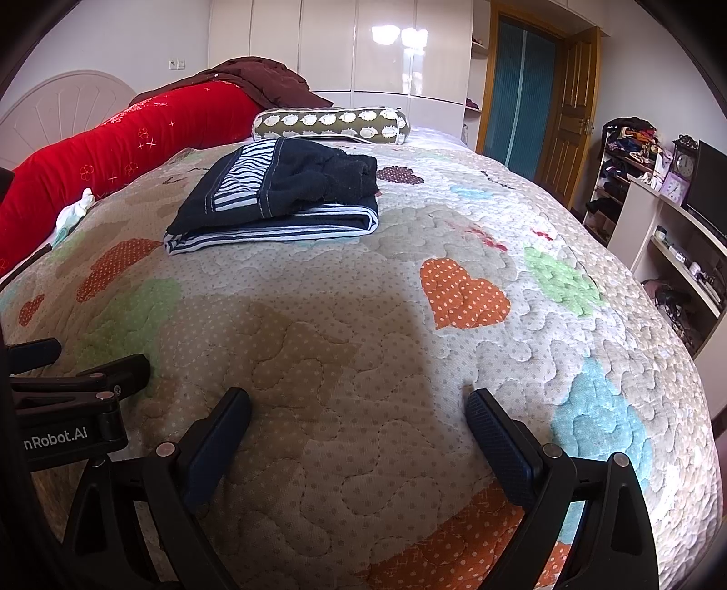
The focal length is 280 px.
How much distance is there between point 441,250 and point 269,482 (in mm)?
174

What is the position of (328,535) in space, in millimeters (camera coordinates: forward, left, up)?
(70, 10, -74)

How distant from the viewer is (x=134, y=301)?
141 mm

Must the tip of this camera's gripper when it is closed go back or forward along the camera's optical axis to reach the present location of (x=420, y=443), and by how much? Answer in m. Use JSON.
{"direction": "back", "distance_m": 0.035}

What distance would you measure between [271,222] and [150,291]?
101 mm

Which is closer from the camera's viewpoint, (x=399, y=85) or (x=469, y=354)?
(x=469, y=354)

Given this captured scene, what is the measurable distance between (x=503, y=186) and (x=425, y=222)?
22.1 cm

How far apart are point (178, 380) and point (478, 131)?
296.2 centimetres

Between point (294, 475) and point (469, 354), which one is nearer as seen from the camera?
point (294, 475)

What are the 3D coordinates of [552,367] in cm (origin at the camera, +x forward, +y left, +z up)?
(11.6, -10.0, -2.9)

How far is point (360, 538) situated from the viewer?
2.75 inches

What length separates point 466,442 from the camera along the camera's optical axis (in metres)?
0.094

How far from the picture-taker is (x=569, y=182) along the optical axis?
5.716 feet

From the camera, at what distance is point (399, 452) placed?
9.2cm

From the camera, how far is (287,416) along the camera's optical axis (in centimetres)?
10.1

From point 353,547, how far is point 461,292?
0.458 ft

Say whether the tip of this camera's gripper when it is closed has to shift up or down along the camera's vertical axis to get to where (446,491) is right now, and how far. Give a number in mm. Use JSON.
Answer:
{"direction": "down", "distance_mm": 27}

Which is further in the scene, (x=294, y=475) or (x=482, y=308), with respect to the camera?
(x=482, y=308)

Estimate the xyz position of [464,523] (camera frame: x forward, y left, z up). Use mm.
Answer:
(72, -37, -74)

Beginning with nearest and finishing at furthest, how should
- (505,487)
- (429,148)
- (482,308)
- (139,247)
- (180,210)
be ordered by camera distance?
(505,487)
(482,308)
(180,210)
(139,247)
(429,148)

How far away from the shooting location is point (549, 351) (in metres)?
0.123

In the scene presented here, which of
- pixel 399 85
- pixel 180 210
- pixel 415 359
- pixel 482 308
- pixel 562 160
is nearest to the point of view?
pixel 415 359

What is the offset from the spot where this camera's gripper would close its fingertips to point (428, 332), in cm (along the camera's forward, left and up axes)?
(0.4, -3.3, 2.7)

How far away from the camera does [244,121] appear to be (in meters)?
0.710

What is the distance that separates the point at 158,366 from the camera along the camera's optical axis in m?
0.112

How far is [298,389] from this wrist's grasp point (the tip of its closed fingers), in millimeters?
32

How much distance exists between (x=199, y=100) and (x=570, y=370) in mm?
928
